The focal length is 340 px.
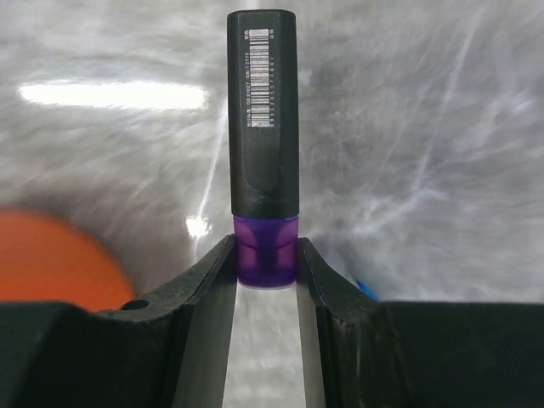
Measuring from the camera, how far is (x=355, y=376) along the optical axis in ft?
0.14

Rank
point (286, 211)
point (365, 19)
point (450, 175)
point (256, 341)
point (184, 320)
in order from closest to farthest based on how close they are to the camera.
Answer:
point (184, 320) → point (286, 211) → point (365, 19) → point (450, 175) → point (256, 341)

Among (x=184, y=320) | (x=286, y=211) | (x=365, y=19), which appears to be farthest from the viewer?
(x=365, y=19)

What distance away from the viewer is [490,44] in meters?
0.17

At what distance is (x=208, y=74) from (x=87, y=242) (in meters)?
0.12

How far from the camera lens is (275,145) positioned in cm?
12.2

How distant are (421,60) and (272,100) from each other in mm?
102

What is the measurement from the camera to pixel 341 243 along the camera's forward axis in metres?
0.21

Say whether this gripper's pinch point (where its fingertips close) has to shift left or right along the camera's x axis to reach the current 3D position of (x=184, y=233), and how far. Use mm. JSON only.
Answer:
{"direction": "left", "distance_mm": 52}

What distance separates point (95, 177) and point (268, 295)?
0.421ft

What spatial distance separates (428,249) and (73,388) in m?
0.21

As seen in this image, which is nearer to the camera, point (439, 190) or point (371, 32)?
point (371, 32)

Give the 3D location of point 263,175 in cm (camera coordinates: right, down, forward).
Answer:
(-0.5, -1.0, 12.4)

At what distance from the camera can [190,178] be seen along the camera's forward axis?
0.637ft

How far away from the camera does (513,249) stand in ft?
0.69

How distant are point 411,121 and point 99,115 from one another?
0.17 metres

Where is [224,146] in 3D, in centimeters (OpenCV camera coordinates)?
(-3.0, -3.1, 18.8)

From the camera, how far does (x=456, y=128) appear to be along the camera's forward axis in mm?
186

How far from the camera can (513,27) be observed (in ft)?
0.56

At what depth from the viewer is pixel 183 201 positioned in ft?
0.65

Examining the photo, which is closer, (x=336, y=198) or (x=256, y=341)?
(x=336, y=198)

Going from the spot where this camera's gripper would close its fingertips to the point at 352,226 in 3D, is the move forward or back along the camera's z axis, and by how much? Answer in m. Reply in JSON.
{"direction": "forward", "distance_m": 0.055}

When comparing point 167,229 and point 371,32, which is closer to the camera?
point 371,32

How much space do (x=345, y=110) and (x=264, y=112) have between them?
0.08 m

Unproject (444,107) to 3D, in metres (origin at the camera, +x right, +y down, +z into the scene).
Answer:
(0.091, -0.052, 0.182)

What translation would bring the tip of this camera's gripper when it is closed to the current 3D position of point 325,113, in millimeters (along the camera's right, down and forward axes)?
(31, -67, 34)

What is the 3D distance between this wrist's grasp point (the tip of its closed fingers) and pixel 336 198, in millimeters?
67
